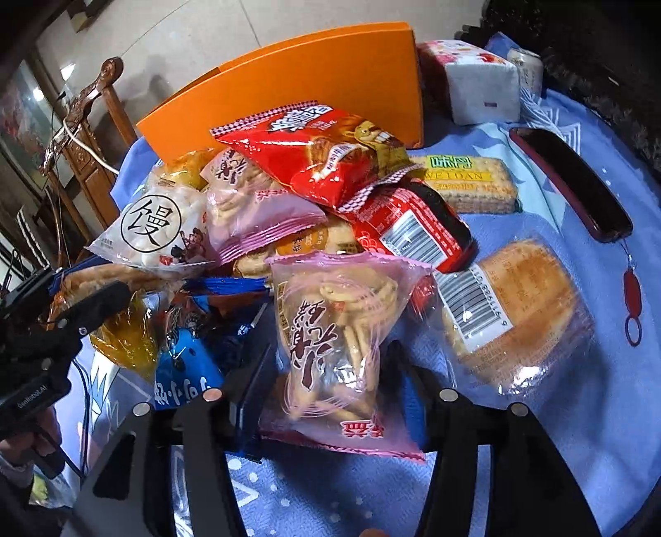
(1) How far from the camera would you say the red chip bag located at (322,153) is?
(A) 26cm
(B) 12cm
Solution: B
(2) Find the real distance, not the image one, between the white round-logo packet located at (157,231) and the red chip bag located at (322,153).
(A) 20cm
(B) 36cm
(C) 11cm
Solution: C
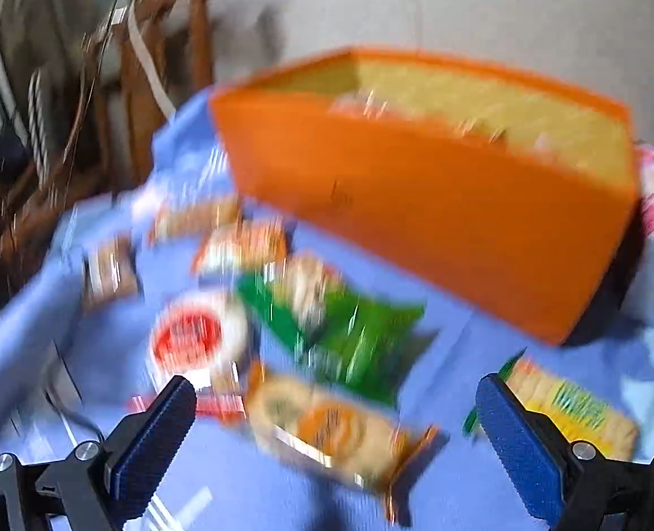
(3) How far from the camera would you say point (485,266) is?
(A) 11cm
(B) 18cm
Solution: B
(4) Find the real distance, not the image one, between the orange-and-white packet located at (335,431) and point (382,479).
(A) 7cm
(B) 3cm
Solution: B
